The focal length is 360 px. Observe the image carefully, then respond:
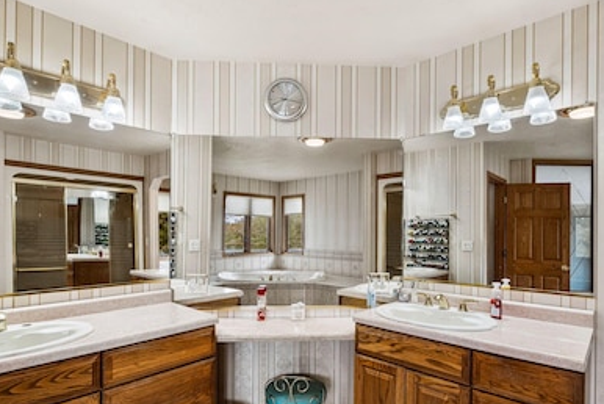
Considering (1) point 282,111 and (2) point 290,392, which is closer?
(2) point 290,392

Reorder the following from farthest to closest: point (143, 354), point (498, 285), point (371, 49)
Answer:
point (371, 49), point (498, 285), point (143, 354)

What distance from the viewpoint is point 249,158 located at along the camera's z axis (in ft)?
8.08

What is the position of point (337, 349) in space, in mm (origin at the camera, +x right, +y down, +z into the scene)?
(247, 998, 2331)

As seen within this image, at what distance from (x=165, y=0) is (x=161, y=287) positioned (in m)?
1.60

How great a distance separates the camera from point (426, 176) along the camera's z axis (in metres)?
2.29

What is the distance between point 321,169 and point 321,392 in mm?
1387

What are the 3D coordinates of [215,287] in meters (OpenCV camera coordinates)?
(-0.55, 0.57, 2.36)

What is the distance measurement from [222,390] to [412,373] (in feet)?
4.29

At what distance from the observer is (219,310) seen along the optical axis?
7.60ft

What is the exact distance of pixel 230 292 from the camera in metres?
2.36

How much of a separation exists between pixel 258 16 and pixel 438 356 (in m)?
1.92

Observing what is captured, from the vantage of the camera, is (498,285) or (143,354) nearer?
(143,354)

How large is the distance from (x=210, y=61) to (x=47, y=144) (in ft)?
3.51

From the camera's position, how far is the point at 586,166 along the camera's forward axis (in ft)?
5.69

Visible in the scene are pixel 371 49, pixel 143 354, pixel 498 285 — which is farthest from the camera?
pixel 371 49

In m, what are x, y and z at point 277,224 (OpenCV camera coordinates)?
(-0.15, 0.17, 2.46)

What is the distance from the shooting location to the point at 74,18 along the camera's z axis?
2.07 meters

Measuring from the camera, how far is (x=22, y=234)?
1880 millimetres

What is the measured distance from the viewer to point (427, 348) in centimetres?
160

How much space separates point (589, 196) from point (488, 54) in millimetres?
965

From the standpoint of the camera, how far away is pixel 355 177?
8.07ft

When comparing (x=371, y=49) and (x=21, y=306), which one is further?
(x=371, y=49)
